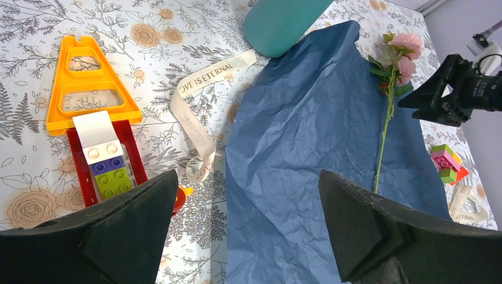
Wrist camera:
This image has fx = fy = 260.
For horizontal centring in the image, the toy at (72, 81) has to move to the right.
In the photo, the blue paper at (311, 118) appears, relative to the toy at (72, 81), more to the right.
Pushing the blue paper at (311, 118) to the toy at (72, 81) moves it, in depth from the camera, closer
